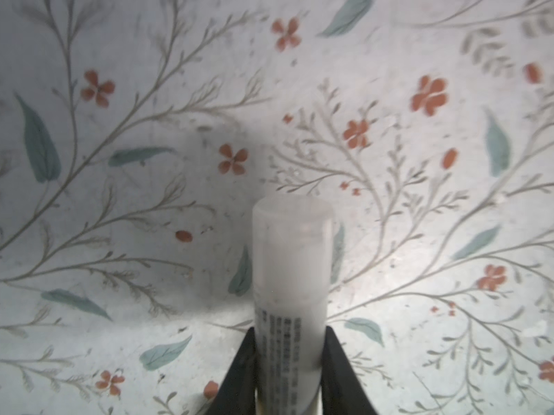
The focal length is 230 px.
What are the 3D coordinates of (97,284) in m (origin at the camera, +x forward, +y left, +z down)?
(0.121, 0.089, 0.036)

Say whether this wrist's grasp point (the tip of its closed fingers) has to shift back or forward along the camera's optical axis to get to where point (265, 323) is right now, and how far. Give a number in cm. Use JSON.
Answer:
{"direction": "back", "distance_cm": 2.0}

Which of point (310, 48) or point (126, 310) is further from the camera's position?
point (126, 310)

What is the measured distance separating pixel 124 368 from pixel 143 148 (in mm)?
111

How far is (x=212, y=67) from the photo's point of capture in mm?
101

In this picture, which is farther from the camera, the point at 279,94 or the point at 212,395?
the point at 212,395

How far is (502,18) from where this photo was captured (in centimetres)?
9.5

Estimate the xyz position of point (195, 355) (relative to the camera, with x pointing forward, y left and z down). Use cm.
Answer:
(12.8, 4.4, 7.5)

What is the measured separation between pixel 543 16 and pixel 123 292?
227mm

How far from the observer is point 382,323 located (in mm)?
124

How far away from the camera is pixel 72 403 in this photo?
5.31 inches

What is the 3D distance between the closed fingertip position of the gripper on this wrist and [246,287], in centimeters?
3.5

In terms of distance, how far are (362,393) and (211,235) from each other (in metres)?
0.084

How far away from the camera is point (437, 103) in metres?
0.102

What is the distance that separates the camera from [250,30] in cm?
9.8

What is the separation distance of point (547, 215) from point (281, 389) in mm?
150

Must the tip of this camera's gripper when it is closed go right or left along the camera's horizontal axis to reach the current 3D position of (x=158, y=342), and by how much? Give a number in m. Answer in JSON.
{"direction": "left", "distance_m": 0.067}

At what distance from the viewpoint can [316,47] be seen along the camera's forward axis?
3.89 inches

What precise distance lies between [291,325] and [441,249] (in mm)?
93

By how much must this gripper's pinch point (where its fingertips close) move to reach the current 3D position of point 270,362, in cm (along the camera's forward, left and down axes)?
(-1.9, 0.6, -0.4)

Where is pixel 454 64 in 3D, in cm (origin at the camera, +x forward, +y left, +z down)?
(9.9, -7.9, -5.9)

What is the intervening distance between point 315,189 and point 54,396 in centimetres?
17.6

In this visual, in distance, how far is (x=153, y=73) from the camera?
4.01 inches

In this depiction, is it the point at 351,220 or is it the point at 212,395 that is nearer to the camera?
the point at 351,220

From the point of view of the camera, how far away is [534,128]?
0.340 feet
